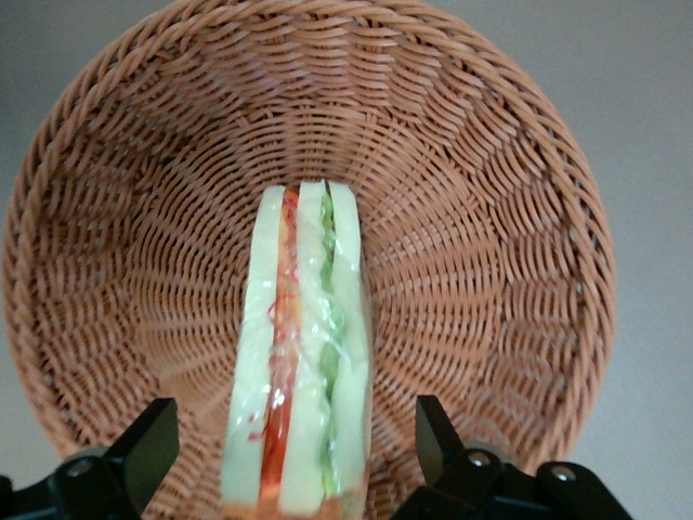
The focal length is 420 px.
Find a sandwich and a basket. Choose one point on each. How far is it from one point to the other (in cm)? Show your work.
Sandwich: pixel (298, 358), depth ~ 14.9 cm
Basket: pixel (487, 238), depth ~ 22.6 cm
Difference across the image ~ 10.4 cm
Depth difference = 22.6 - 14.9 = 7.7 cm
Total distance = sqrt(difference across the image**2 + depth difference**2) = sqrt(10.4**2 + 7.7**2) = 12.9 cm
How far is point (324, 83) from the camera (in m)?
0.21
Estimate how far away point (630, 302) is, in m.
0.23
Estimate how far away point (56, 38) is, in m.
0.25
